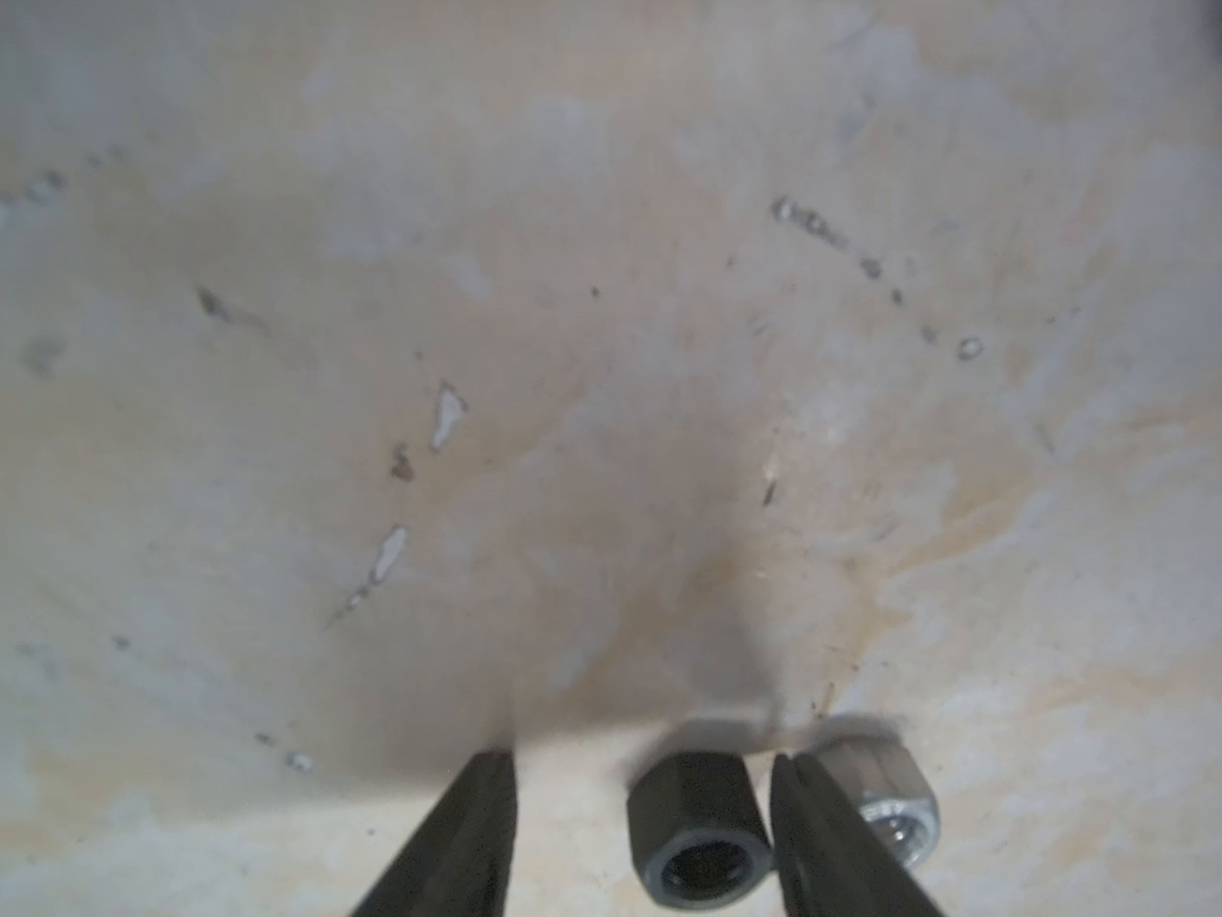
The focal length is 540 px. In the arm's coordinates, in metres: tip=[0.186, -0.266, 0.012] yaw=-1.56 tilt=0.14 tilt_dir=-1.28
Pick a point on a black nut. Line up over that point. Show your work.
Black nut: pixel (697, 828)
Going straight down, the gripper lands at: (626, 754)
Offset right in the image ~ 0.009 m
Offset up in the image ~ 0.000 m
Image right, in the arm's axes = (cos(yaw), sin(yaw)) = (cos(-1.56), sin(-1.56)) = (0.011, -1.000)
Image up, in the arm's axes = (-sin(yaw), cos(yaw)) = (1.000, 0.011)
Move = offset right * image right + offset up * image up = 0.009 * (0.011, -1.000) + 0.000 * (1.000, 0.011) = (0.000, -0.009) m
New position = tip + move = (0.186, -0.266) + (0.000, -0.009) = (0.186, -0.275) m
Distance to move = sqrt(0.000**2 + (-0.009)**2) = 0.009 m
Lined up already (within 0.02 m)? 0.009 < 0.02, so yes
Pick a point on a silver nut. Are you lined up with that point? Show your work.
Silver nut: pixel (896, 802)
Going straight down, the gripper lands at: (626, 754)
Offset right in the image ~ 0.047 m
Offset up in the image ~ -0.008 m
Image right, in the arm's axes = (cos(yaw), sin(yaw)) = (cos(-1.56), sin(-1.56)) = (0.011, -1.000)
Image up, in the arm's axes = (-sin(yaw), cos(yaw)) = (1.000, 0.011)
Move = offset right * image right + offset up * image up = 0.047 * (0.011, -1.000) + (-0.008) * (1.000, 0.011) = (-0.007, -0.047) m
New position = tip + move = (0.186, -0.266) + (-0.007, -0.047) = (0.179, -0.313) m
Distance to move = sqrt((-0.007)**2 + (-0.047)**2) = 0.048 m
Lined up (within 0.02 m)? 0.048 >= 0.02, so no
